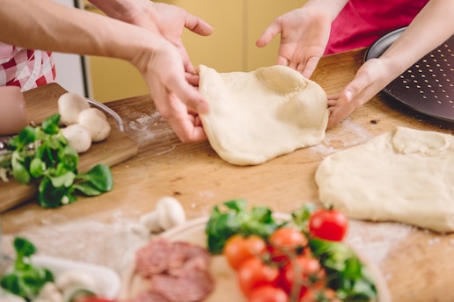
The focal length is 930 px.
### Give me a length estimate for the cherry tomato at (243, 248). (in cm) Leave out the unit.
4.4

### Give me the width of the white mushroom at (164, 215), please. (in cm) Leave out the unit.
3.4

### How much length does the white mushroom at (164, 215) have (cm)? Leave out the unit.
4.8

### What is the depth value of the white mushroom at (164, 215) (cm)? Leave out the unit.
106.0

